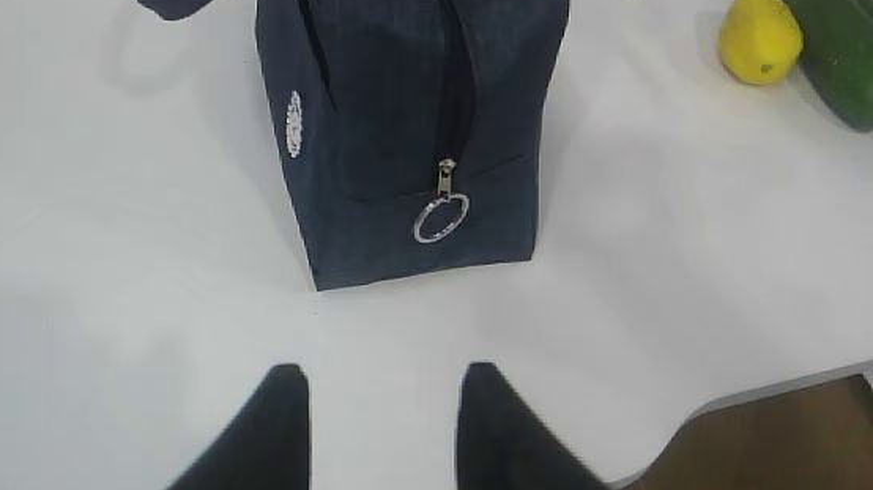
Project the fingertip-to-lunch bag at (408, 68) vector onto the approach axis: how long is it, in cm?

20.5

What lateral correction lines the TCP up with the lunch bag at (408, 68), in cm?

1.2 to the right

